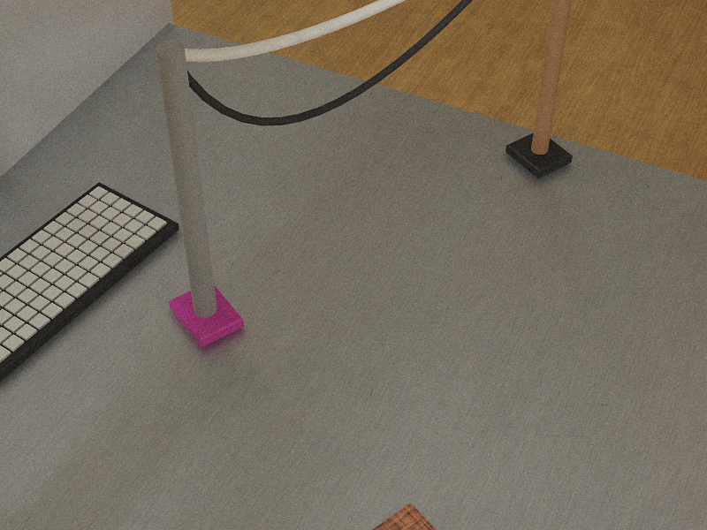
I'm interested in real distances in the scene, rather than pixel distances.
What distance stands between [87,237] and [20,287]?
10.2 cm

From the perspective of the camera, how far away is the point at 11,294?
1.252 meters

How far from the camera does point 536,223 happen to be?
135.6 centimetres

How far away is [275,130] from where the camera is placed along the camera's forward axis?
1.482 metres

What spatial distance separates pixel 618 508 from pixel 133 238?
623 mm

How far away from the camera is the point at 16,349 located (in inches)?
47.10

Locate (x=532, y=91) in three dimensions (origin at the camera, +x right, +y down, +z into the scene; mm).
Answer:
(427, -415, 2678)

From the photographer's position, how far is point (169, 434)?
1.136 meters

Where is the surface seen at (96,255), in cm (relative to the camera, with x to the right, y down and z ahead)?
(-29.6, -1.1, 129.2)

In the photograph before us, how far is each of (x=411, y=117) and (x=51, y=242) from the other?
501mm

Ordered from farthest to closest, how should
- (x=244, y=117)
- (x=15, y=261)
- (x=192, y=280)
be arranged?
(x=15, y=261), (x=192, y=280), (x=244, y=117)

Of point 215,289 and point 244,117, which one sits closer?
point 244,117

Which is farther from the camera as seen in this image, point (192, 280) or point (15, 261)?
point (15, 261)

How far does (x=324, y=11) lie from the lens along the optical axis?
2.921 meters

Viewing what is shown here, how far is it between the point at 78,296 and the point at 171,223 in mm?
150

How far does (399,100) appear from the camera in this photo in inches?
60.16

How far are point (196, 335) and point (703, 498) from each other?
1.784ft

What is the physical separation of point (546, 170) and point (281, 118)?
0.427 m

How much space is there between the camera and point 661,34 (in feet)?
9.340

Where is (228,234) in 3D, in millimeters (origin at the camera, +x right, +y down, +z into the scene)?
(-150, -36, 1342)

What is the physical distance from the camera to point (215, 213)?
136.8cm

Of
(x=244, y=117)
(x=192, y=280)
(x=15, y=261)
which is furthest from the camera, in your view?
(x=15, y=261)

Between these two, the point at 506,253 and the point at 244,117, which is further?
the point at 506,253
